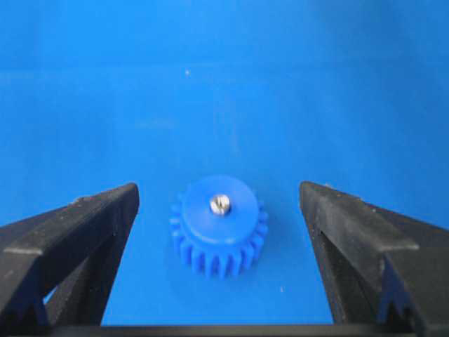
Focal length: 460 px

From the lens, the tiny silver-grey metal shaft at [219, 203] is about 11.1 in away.
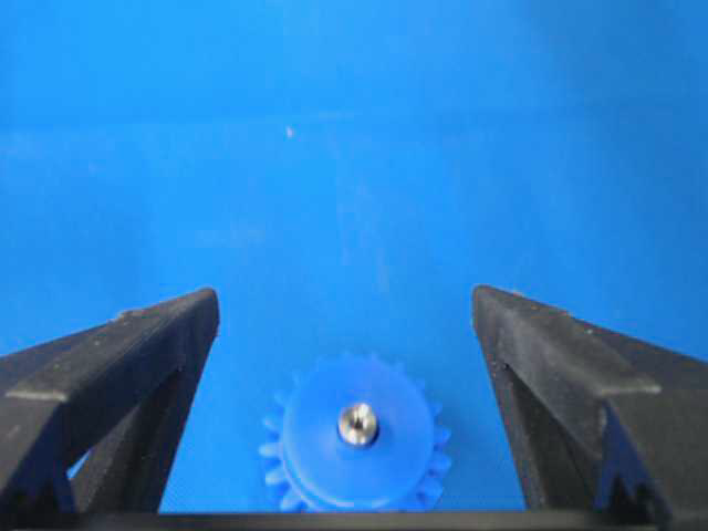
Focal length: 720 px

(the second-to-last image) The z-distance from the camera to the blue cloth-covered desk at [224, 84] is 15.4 in.
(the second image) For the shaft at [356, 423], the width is 0.5 in.
